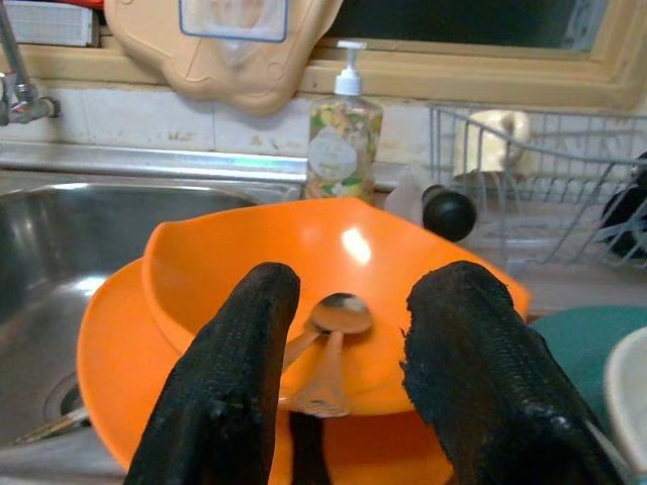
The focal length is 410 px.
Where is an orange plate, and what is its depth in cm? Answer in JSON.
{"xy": [126, 359], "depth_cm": 21.4}
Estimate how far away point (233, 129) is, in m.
0.57
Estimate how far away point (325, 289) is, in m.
0.29
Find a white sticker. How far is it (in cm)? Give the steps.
Pixel: (331, 156)
Endpoints: (313, 139), (349, 175)
Size in pixels = sqrt((349 - 313)^2 + (175 - 139)^2) = 51 px
True size: about 5.8 cm
Distance from the camera = focal length * true size / size in pixels = 410 * 5.8 / 51 = 46.6 cm
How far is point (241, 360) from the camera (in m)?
0.07
